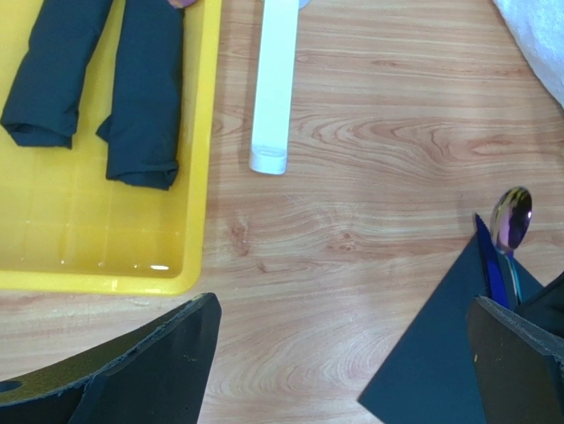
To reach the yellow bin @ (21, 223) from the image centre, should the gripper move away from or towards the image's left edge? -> towards
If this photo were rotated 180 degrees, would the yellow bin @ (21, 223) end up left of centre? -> no
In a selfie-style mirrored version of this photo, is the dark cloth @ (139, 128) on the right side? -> yes
